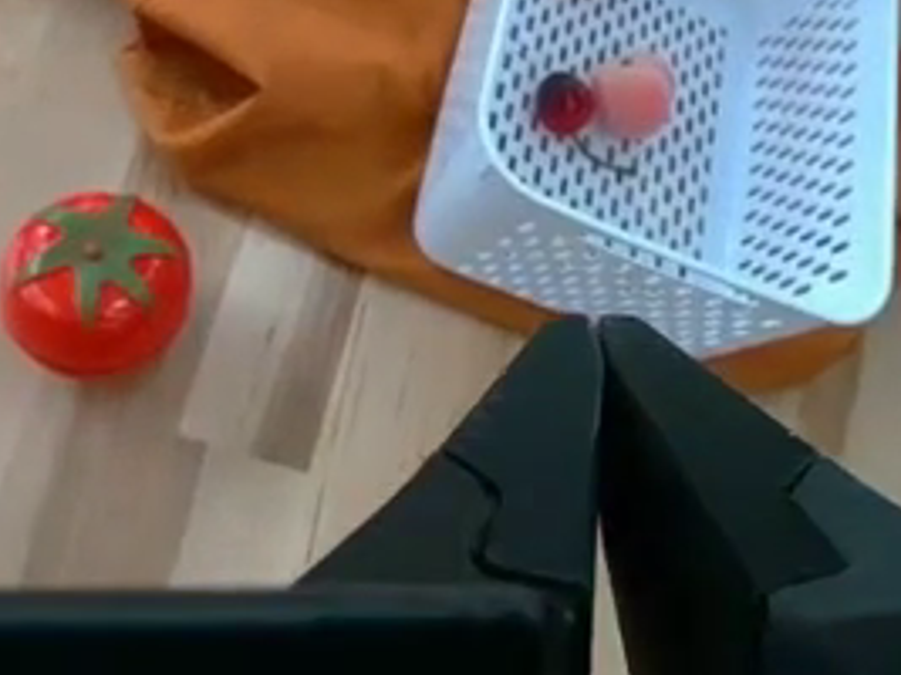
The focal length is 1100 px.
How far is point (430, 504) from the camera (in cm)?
6.7
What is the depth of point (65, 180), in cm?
36.1
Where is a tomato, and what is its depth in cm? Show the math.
Location: (96, 258)
Edge pixels: (1, 285), (190, 285)
Span in the image = 190 - 1 = 189 px
Real span: about 5.1 cm
Distance = focal length * real span / span in the image = 1100 * 5.1 / 189 = 29.7 cm
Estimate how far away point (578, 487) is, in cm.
7.0
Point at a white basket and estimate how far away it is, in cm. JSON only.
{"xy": [517, 227], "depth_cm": 32.8}
